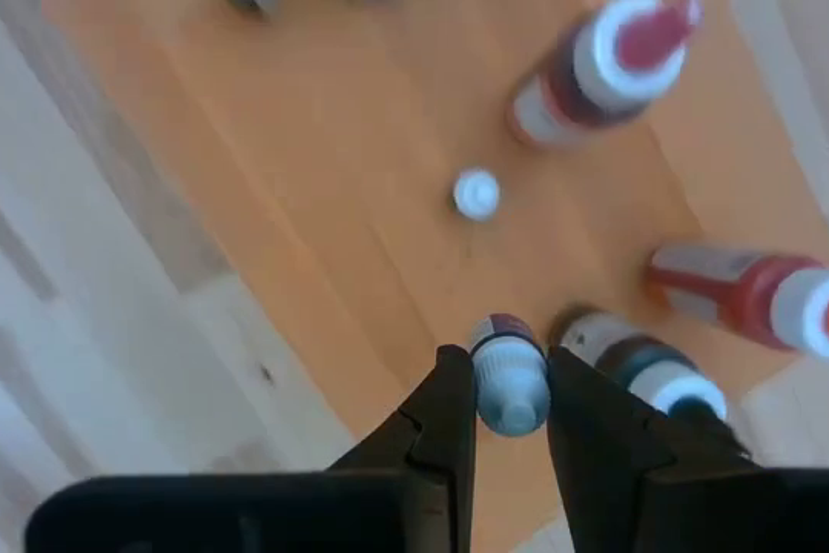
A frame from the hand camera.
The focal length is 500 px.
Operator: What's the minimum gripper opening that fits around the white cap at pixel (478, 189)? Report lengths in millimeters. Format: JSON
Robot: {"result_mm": 18}
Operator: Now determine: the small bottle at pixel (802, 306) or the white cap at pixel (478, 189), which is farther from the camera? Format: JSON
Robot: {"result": "white cap"}
